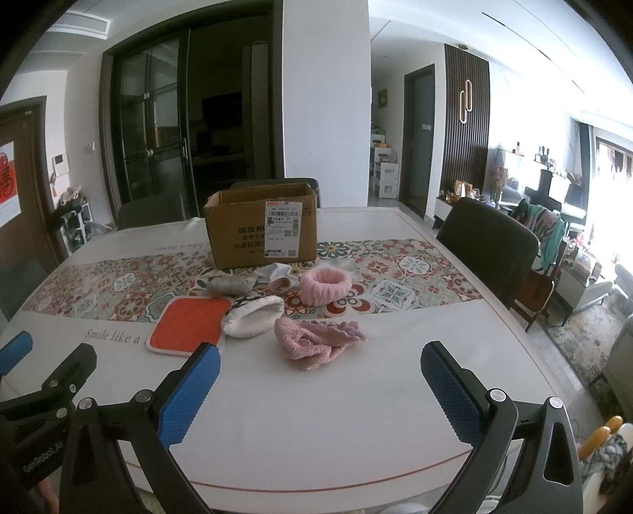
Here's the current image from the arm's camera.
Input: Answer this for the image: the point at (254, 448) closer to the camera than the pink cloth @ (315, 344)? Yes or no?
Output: Yes
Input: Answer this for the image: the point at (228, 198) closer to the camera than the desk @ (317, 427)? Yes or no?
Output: No
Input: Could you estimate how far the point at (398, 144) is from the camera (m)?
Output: 3.334
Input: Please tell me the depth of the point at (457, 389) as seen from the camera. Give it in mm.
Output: 68
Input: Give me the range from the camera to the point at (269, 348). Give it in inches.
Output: 13.5
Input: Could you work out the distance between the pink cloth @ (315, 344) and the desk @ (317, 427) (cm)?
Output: 11.5
